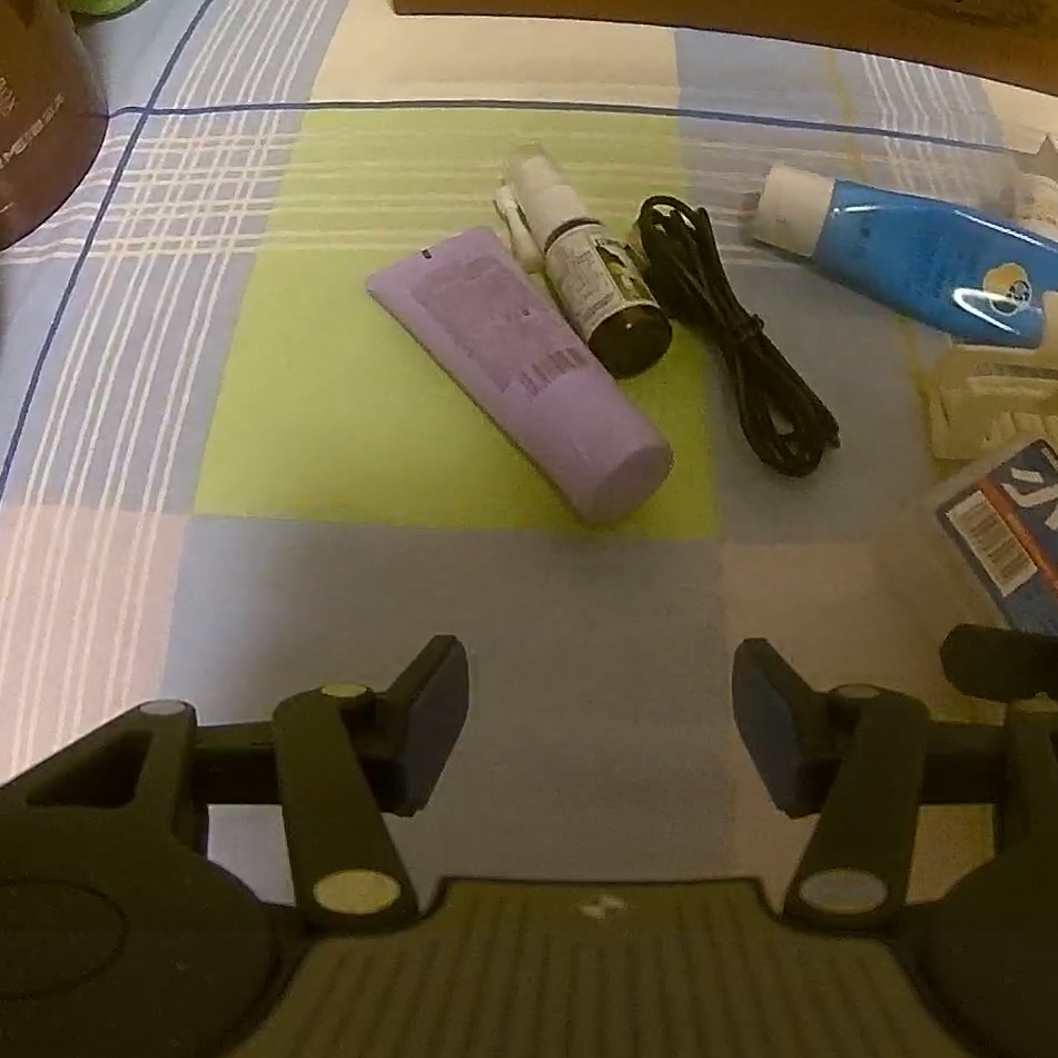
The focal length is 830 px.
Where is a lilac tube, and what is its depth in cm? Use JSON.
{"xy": [465, 297], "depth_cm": 23.8}
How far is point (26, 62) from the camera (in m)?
0.215
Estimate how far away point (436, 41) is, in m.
0.312
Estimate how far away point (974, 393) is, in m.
0.223
